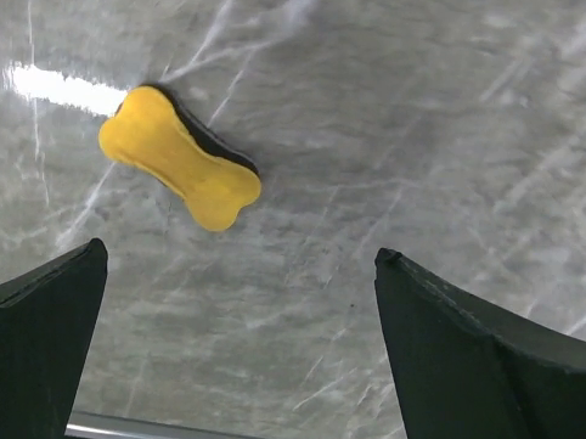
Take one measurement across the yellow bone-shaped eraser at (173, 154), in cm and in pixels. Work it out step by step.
True span ≈ 6.9 cm
Edges: (119, 111), (240, 208)
Span in pixels = √((240 - 119)² + (208 - 111)²) = 155 px
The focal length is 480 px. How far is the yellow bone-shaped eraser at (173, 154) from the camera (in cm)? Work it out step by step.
Depth = focal length × true span / span in pixels = 480 × 6.9 / 155 = 21.4 cm
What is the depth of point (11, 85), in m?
0.213
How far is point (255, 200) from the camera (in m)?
0.244
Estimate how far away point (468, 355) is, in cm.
8.9
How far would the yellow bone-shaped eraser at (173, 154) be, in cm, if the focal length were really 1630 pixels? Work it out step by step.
Depth = focal length × true span / span in pixels = 1630 × 6.9 / 155 = 72.6 cm
